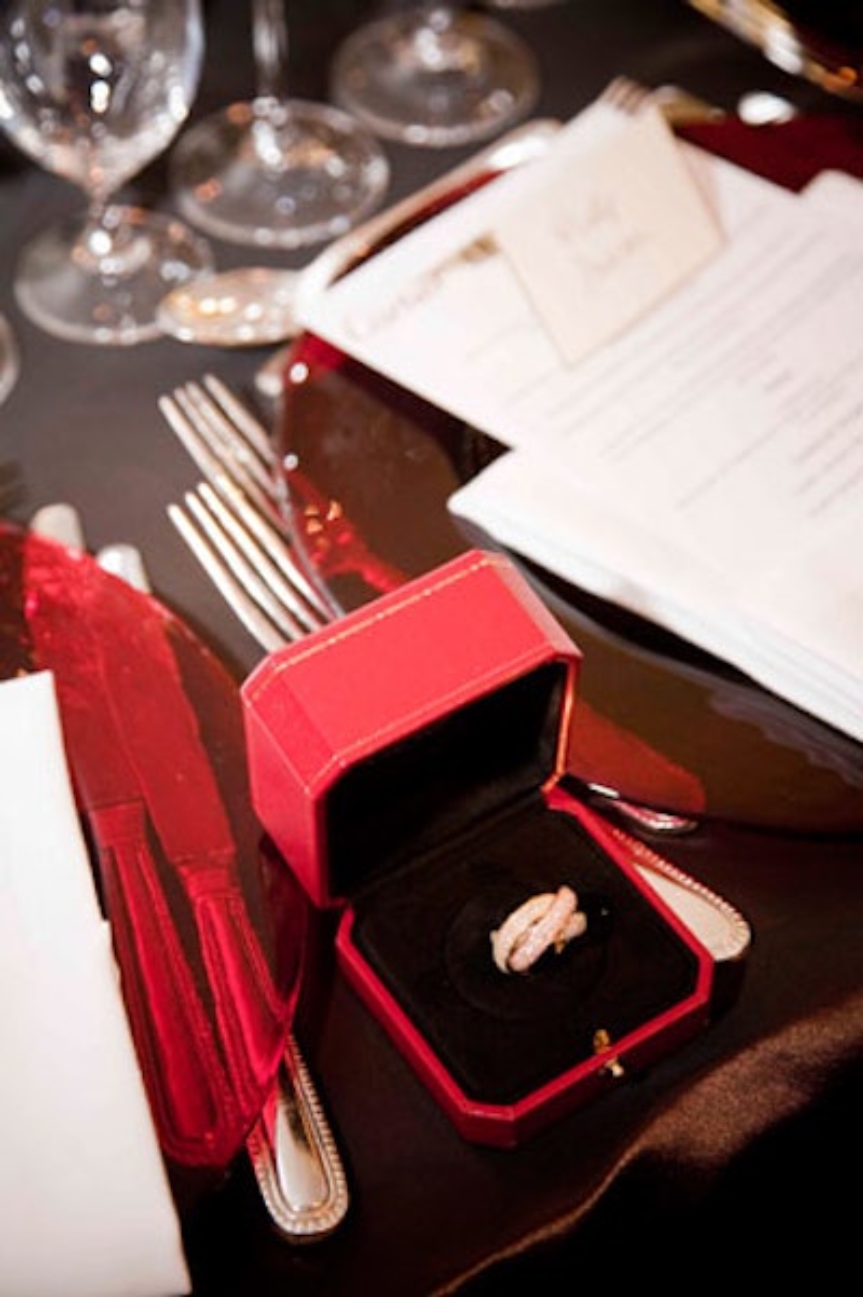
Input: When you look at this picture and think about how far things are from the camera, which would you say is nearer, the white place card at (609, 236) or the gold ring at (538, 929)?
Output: gold ring
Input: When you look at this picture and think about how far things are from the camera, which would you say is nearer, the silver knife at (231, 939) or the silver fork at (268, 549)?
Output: silver knife
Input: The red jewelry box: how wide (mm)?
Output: 58
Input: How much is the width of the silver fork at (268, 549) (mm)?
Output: 23
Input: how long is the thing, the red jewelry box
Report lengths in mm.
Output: 113
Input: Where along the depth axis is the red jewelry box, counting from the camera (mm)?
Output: 623
